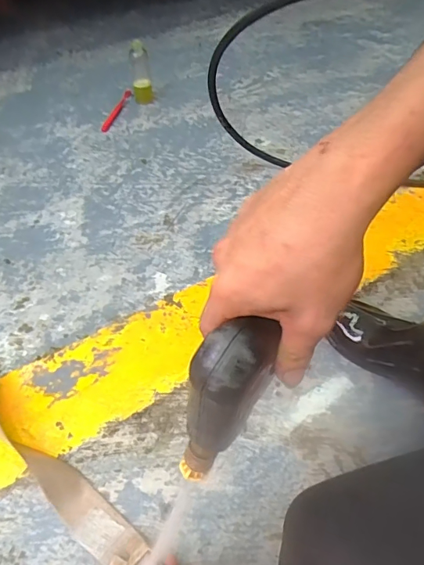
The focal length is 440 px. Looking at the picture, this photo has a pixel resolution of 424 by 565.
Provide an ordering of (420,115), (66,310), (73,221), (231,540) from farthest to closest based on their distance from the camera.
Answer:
(73,221) > (66,310) > (231,540) > (420,115)

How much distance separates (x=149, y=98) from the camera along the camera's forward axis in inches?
43.75

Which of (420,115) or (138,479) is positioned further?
(138,479)

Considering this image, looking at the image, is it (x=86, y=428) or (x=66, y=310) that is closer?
(x=86, y=428)

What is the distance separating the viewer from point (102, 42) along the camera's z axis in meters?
1.344

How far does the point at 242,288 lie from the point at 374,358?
458 millimetres

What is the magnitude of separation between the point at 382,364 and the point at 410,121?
490 mm

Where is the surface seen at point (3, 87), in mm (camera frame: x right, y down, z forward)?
(-543, -508, 1151)

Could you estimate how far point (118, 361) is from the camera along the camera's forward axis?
2.180ft

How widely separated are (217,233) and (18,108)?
649 millimetres

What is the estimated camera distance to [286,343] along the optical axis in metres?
0.267

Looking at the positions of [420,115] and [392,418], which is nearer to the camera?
[420,115]

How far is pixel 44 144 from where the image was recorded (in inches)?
39.55

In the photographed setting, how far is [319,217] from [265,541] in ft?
1.474

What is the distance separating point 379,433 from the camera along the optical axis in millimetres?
599

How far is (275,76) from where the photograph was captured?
46.55 inches

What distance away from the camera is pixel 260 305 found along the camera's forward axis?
24.8cm

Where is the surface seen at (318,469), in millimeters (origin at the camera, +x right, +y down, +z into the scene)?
(136, 240, 567)

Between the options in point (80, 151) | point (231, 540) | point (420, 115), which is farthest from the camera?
point (80, 151)

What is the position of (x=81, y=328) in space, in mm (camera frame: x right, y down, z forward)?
(-206, 72, 701)

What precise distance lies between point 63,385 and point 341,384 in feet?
1.321

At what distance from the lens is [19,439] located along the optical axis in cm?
58.7

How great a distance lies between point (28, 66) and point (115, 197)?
0.606m
